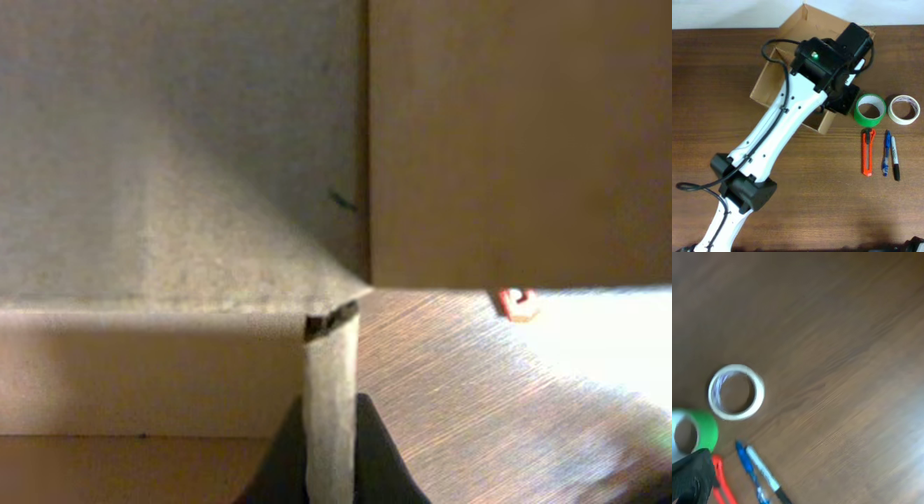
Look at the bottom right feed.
Distance from the jaw tips to the rolls at (682, 435) along the approach axis? Measure in millimetres. Just the number. 251
How far must the arm move sideways so the gripper is aligned with the rolls at (682, 435)? Measure in millimetres. Just the number. Use signs: + is right. -255
Compute the up-down displacement of the pens at (750, 472) from the gripper's pointing axis in the gripper frame. Measure in millimetres. Just the number. Count up as positive. -236
Does the pens at (750, 472) lie on the left-hand or right-hand side of the gripper? left
Project the fingertip-to-pens at (750, 472) vector onto the approach axis: how long is it? Measure in millimetres. Just the number. 209
